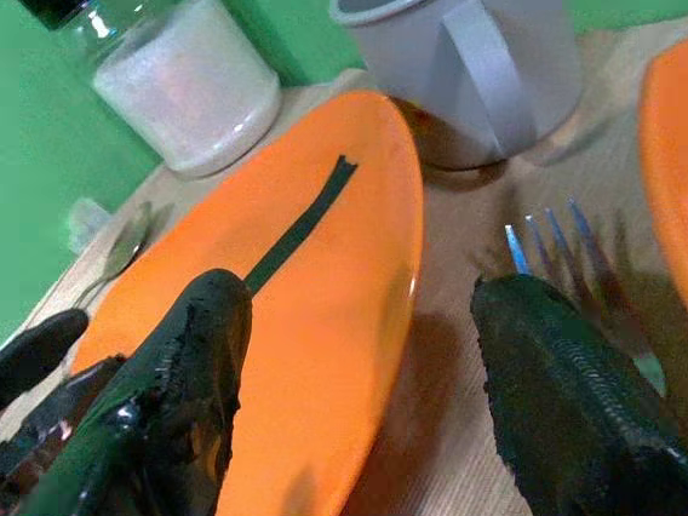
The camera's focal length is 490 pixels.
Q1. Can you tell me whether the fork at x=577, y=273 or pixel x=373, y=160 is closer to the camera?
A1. fork at x=577, y=273

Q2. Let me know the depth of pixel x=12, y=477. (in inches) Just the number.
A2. 8

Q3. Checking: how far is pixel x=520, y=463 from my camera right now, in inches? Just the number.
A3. 3

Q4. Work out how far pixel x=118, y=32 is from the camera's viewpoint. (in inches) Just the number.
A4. 12

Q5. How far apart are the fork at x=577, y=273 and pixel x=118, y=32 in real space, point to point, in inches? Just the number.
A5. 12

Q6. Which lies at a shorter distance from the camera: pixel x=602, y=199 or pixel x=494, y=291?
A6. pixel x=494, y=291

